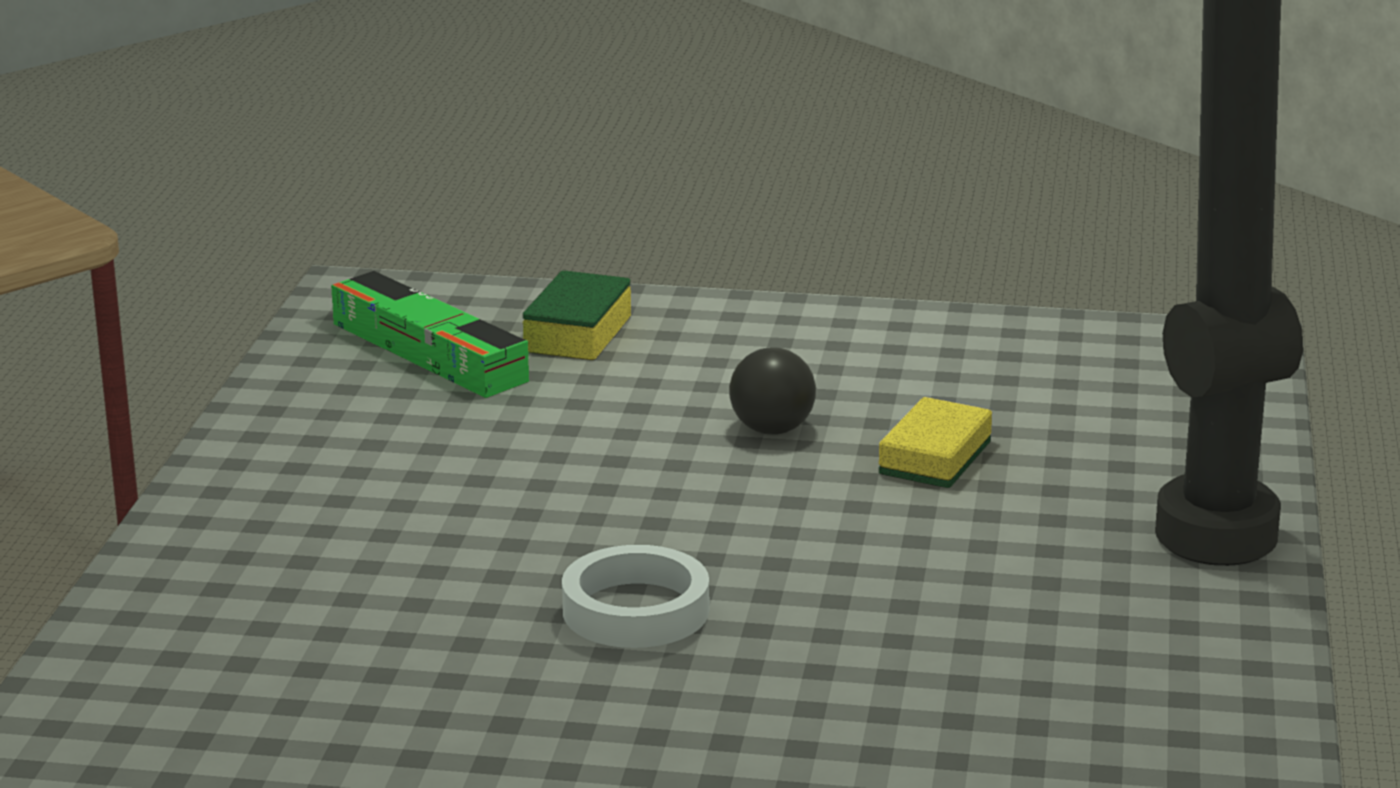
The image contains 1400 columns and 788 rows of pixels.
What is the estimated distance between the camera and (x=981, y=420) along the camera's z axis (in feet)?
6.877

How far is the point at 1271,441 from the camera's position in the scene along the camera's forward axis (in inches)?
83.54

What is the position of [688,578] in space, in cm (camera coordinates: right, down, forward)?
(-0.8, 12.6, 189.6)

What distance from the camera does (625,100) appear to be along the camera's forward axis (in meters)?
5.023

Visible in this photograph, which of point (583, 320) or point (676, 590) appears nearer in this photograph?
point (676, 590)

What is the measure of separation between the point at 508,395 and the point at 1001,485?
0.407 meters

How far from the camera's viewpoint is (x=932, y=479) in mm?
2056

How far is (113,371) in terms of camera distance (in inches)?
128.52

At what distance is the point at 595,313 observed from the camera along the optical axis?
2.261 m

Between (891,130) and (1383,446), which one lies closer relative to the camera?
(1383,446)

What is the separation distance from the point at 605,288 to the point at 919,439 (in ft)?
1.187

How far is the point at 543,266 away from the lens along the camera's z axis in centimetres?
431.9

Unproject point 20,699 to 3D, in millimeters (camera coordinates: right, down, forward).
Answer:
(-437, 196, 1791)

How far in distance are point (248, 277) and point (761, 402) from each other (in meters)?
2.316

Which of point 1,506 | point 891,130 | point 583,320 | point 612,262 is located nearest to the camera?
point 583,320

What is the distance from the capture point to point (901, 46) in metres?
5.243

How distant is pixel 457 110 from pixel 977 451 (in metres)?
3.003
